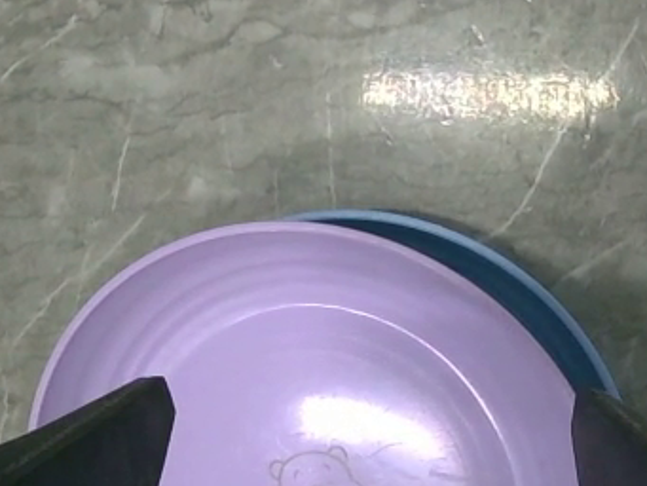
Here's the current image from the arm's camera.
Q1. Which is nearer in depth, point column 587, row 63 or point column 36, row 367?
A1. Point column 587, row 63

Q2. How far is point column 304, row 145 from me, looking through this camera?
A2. 28.6 centimeters

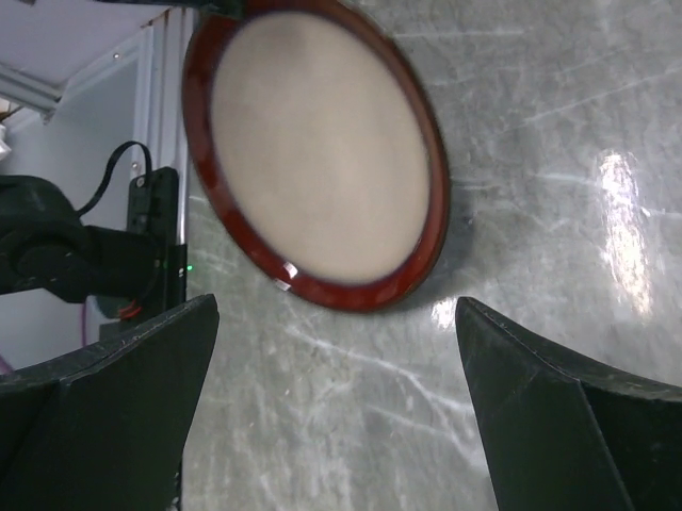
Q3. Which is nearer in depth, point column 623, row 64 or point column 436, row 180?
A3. Point column 436, row 180

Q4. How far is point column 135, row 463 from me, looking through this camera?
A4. 9.5 centimeters

